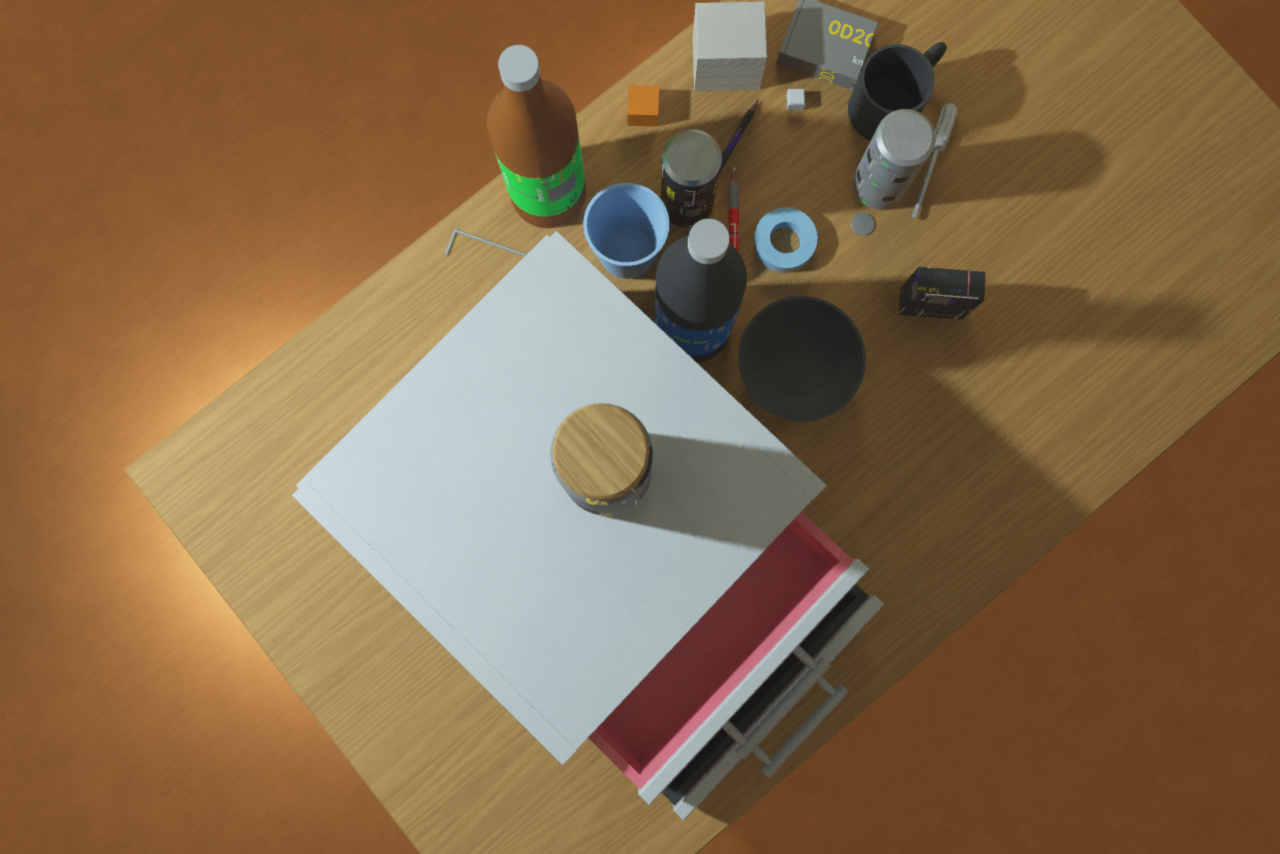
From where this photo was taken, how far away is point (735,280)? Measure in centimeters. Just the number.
100.8
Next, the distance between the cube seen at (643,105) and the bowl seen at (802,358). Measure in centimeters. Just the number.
29.3
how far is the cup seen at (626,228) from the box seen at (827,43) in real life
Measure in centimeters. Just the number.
27.1
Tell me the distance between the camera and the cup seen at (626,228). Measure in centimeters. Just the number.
122.6
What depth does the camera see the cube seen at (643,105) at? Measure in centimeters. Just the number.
121.5
